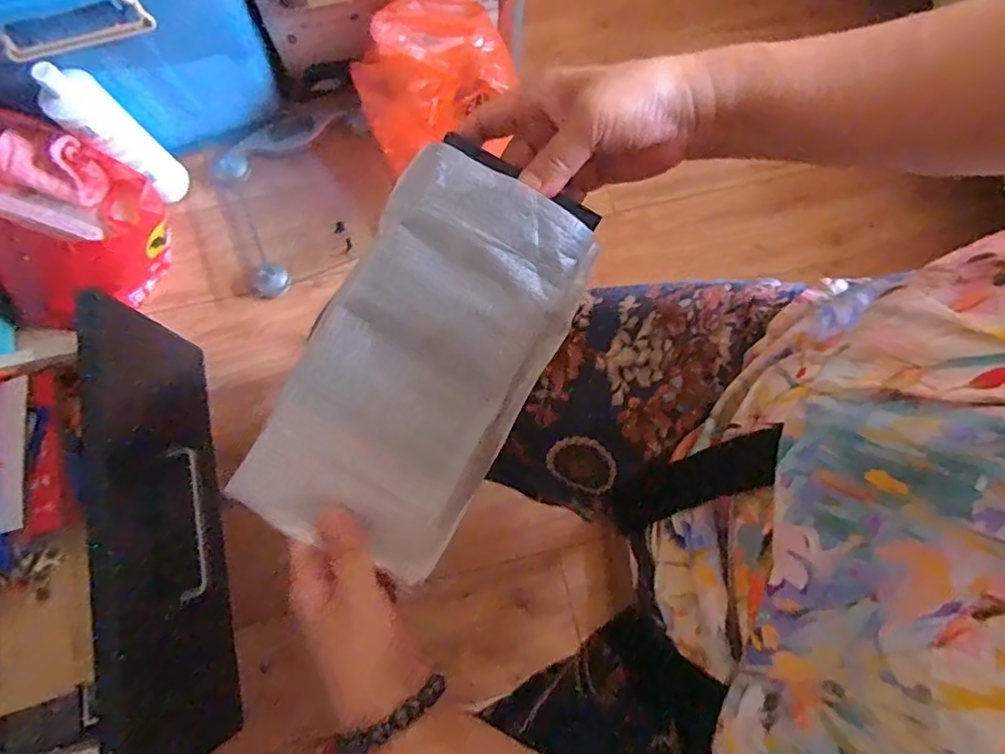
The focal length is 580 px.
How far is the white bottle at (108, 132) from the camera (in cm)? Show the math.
Opposite edges: (30, 68), (189, 183)
Actual size ≈ 27.6 cm
Size in the image = sqrt((189 - 30)^2 + (183 - 68)^2) = 196 px
Depth = focal length * actual size / size in the image = 580 * 27.6 / 196 = 81.7 cm
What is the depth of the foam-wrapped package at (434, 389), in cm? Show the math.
Opposite edges: (504, 161), (290, 536)
Actual size ≈ 25.2 cm
Size in the image = sqrt((504 - 290)^2 + (536 - 161)^2) = 432 px
Depth = focal length * actual size / size in the image = 580 * 25.2 / 432 = 33.8 cm
